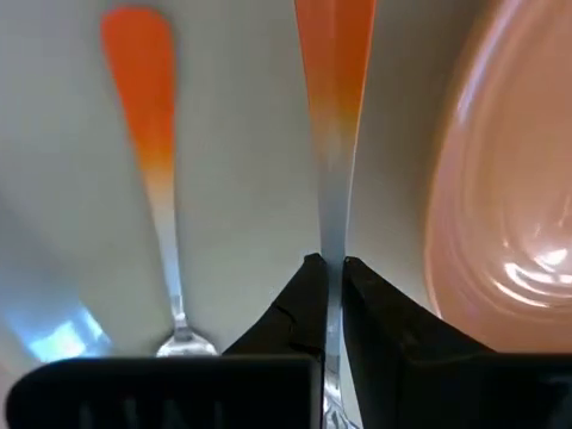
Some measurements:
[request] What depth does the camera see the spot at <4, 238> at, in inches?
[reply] About 5.8 inches from the camera.
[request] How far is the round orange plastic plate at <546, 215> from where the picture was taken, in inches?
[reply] Around 6.5 inches.
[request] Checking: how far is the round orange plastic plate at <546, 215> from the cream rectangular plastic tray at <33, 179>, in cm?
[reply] About 20.8 centimetres apart.
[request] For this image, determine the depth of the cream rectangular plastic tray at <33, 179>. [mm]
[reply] Around 140 millimetres.
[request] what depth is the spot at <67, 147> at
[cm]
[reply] The camera is 13.8 centimetres from the spot at <67, 147>.
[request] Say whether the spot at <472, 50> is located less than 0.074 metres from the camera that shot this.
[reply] nope
